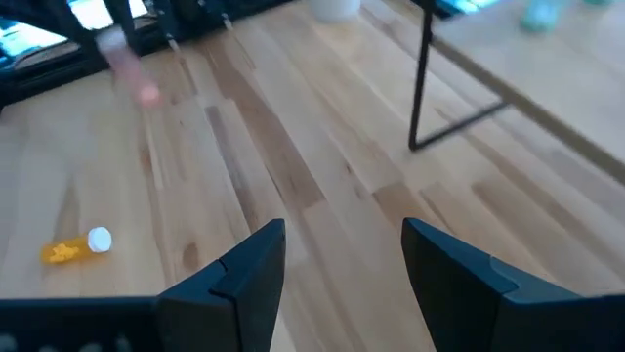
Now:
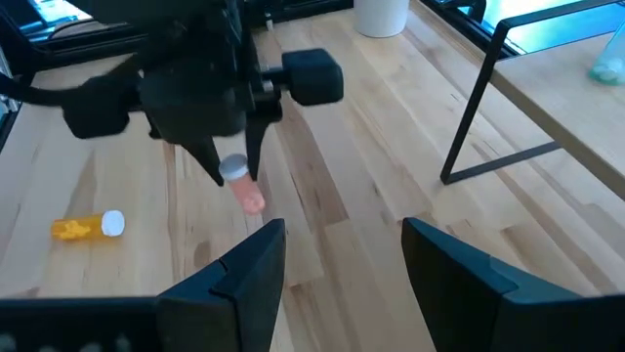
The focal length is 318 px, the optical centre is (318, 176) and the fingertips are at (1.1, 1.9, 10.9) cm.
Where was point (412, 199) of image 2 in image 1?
[385, 172]
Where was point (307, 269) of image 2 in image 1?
[291, 253]
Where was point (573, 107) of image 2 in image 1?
[507, 55]
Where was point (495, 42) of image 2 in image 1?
[425, 3]
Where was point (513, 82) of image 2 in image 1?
[450, 41]
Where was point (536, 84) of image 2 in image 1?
[473, 40]
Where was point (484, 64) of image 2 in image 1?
[424, 26]
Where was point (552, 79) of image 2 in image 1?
[487, 33]
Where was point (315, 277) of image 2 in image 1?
[300, 259]
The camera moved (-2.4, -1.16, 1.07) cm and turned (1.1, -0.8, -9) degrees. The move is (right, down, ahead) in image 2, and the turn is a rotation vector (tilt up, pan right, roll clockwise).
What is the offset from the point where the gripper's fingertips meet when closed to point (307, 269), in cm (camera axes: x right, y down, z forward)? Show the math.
In image 1: (291, 253)
Lens distortion: small
Corrected for the turn = (291, 253) rotated by (-1.1, 0.8, 9) degrees = (283, 255)
Parallax in x = 283 - 307 = -24 px
Pixels from centre = 283 - 318 = -35 px
Depth = (focal length * move right - pixels from centre * move ahead) / parallax = (318 * (-2.4) - (-35) * 1.07) / (-24) = (-763.2 - (-37.45)) / (-24) = -725.75 / (-24) = 30.2 cm
Right of the camera = (x - centre x) * depth / focal length = (307 - 318) * 30.2 / 318 = -1.0 cm
Down from the camera = (y - centre y) * depth / focal length = (269 - 176) * 30.2 / 318 = 8.8 cm
From the fingertips = (right, down, depth) - fingertips = (-1.0, 8.8, 30.2) - (1.1, 1.9, 10.9) = (-2.1, 6.9, 19.3) cm
Between the fingers? no
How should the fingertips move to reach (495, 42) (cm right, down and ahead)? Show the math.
In image 1: (425, 3)
Lens distortion: small
Corrected for the turn = (425, 3) rotated by (-1.1, 0.8, 9) degrees = (454, 29)
Parallax in x = 454 - 495 = -41 px
Pixels from centre = 454 - 318 = 136 px
Depth = (focal length * move right - pixels from centre * move ahead) / parallax = (318 * (-2.4) - 136 * 1.07) / (-41) = (-763.2 - 145.52) / (-41) = -908.72 / (-41) = 22.2 cm
Right of the camera: about 12.5 cm
Down from the camera: about -9.5 cm
From the fingertips = (right, down, depth) - fingertips = (12.5, -9.5, 22.2) - (1.1, 1.9, 10.9) = (11.4, -11.4, 11.3) cm
Between the fingers? no
